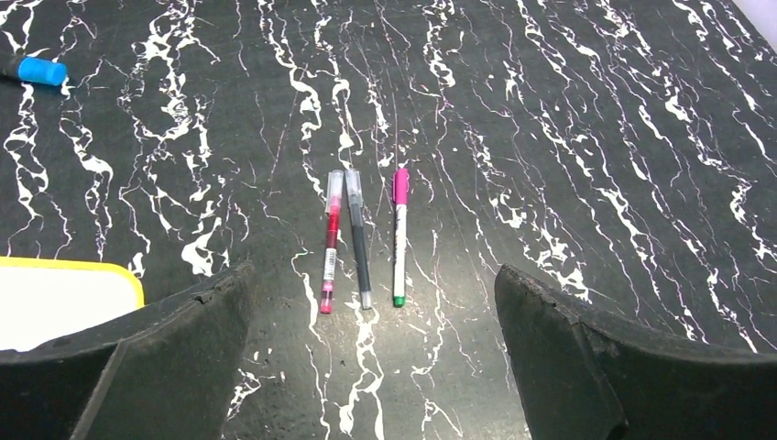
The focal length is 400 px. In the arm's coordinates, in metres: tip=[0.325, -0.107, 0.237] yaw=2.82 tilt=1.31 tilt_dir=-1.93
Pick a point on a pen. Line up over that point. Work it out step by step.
Pen: pixel (352, 174)
Spot straight below the gripper: (342, 346)
Gap right in the picture ≈ 0.002 m
Gap up in the picture ≈ 0.166 m
Picture right, in the arm's axes = (cos(yaw), sin(yaw)) = (cos(2.82), sin(2.82)) = (-0.949, 0.316)
Picture up, in the arm's axes = (-sin(yaw), cos(yaw)) = (-0.316, -0.949)
Move = gap right · picture right + gap up · picture up = 0.002 · (-0.949, 0.316) + 0.166 · (-0.316, -0.949) = (-0.054, -0.157) m
Target = tip + move = (0.325, -0.107) + (-0.054, -0.157) = (0.271, -0.264) m
Length of the move = √((-0.054)² + (-0.157)²) = 0.166 m
Lined up before moving (within 0.02 m)? 0.166 ≥ 0.02, so no
